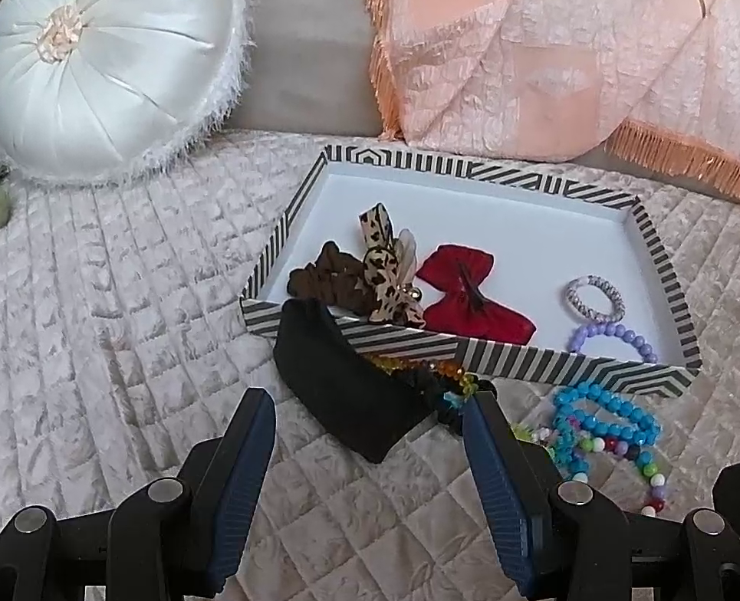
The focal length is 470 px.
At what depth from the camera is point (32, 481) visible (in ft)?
0.759

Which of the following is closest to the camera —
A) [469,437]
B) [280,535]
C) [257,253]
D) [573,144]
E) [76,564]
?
[76,564]

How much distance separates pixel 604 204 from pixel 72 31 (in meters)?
0.617

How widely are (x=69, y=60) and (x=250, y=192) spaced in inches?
10.78

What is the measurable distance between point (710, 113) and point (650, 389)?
1.318 ft

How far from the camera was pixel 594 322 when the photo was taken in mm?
336

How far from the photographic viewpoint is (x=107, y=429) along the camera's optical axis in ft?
0.864

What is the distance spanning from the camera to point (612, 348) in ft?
1.078

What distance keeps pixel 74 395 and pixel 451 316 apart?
0.271 metres

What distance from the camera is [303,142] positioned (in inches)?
22.34

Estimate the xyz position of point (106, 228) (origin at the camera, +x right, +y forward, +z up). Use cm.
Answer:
(-26.4, 41.8, 7.2)

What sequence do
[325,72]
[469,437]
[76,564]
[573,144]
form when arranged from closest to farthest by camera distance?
[76,564], [469,437], [573,144], [325,72]

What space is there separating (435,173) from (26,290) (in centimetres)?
41.3

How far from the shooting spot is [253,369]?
0.313 metres

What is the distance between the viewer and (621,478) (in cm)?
25.1

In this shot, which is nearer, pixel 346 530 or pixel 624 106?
pixel 346 530

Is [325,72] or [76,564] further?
[325,72]

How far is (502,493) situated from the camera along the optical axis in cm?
8.3

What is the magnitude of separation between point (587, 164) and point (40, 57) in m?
0.685

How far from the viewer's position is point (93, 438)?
0.258m

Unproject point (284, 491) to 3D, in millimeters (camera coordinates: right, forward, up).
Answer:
(-47, 246, -107)

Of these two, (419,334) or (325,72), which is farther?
(325,72)

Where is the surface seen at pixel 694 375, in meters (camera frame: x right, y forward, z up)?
(0.227, 0.273, -0.053)
